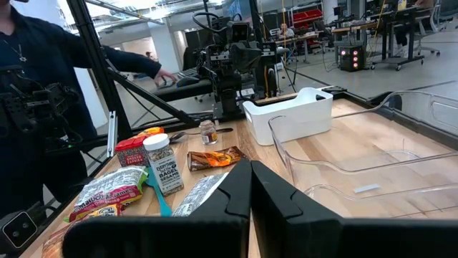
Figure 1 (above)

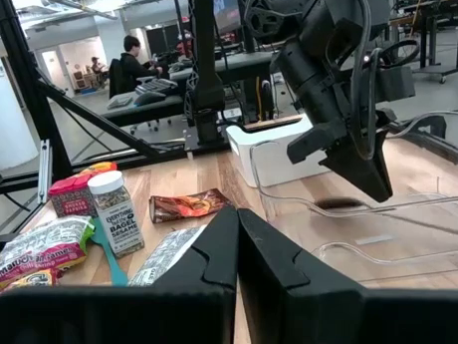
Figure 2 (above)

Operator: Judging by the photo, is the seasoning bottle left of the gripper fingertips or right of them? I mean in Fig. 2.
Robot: left
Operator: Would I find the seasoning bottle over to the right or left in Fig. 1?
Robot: left
